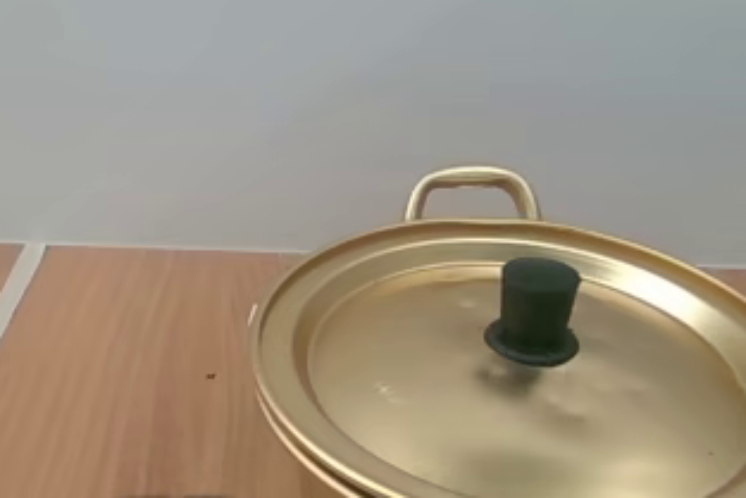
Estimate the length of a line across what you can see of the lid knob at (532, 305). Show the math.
True size ≈ 3.2 cm
Endpoints: (530, 365), (534, 258)
Size in the image = √((534 - 530)² + (365 - 258)²) = 107 px
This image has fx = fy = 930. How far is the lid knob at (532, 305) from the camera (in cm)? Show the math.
Depth = focal length × true size / size in the image = 930 × 3.2 / 107 = 27.8 cm
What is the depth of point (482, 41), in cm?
43.8
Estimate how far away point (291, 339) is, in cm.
29.0
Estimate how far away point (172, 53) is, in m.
0.45
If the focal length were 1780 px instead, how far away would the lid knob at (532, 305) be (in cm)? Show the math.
Depth = focal length × true size / size in the image = 1780 × 3.2 / 107 = 53.2 cm
